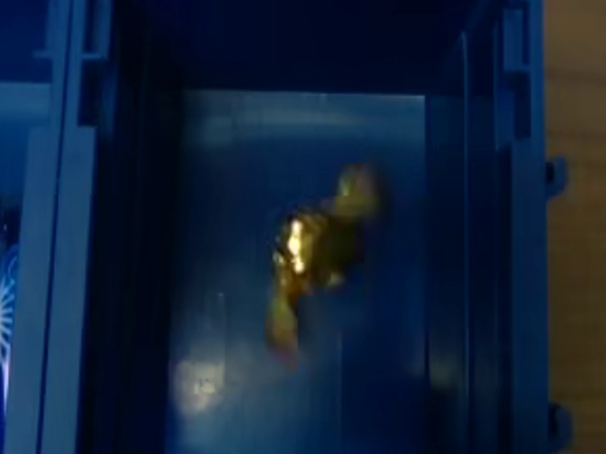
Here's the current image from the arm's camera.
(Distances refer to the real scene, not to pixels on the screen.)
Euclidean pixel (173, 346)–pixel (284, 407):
4 centimeters.
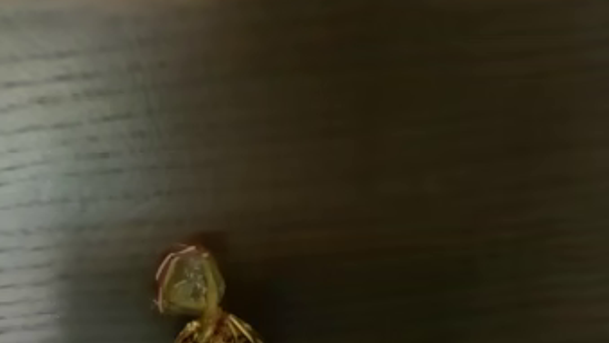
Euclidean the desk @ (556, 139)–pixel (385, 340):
6 centimeters.
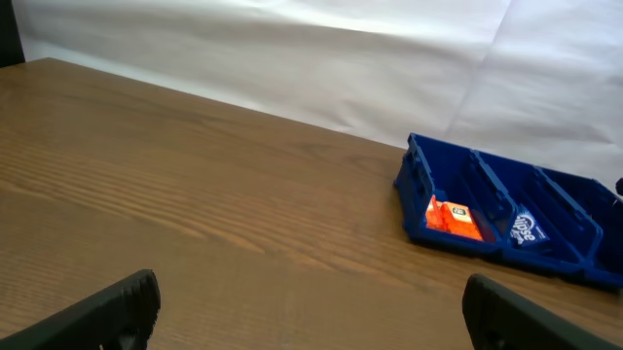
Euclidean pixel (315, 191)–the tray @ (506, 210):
23 centimeters.
